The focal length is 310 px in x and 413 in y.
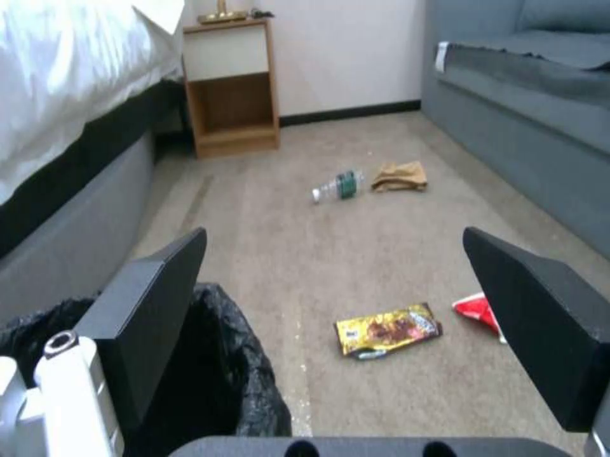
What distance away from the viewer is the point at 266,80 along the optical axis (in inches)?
64.54

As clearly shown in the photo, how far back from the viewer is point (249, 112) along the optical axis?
168.5 centimetres

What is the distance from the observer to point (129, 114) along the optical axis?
104.0cm

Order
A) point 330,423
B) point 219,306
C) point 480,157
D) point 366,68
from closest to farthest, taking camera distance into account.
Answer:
1. point 219,306
2. point 330,423
3. point 480,157
4. point 366,68

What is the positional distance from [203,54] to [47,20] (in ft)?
2.466

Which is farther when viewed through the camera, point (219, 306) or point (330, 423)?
point (330, 423)

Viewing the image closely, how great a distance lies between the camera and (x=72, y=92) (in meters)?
0.660

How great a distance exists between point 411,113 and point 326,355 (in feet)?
4.868

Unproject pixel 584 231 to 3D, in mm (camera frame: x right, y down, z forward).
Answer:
(686, -1, 761)

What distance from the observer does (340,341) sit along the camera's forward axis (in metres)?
0.592

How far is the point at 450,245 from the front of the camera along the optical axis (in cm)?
81.9

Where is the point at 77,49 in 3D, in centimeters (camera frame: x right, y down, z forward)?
(-51.9, -31.1, 69.7)

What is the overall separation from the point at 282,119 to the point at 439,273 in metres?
1.278

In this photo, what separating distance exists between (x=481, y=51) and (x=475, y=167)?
1.007 feet

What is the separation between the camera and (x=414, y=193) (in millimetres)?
1059

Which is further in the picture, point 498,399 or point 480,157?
point 480,157

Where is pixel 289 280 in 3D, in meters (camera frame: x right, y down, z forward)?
(-0.043, 0.090, 0.773)

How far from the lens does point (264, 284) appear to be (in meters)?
0.768

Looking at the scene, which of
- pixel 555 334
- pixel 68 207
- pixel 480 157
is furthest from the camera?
pixel 480 157

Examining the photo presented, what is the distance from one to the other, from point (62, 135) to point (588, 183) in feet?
3.896

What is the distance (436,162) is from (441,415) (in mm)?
914

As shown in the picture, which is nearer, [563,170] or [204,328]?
[204,328]

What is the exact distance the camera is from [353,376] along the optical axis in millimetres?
554
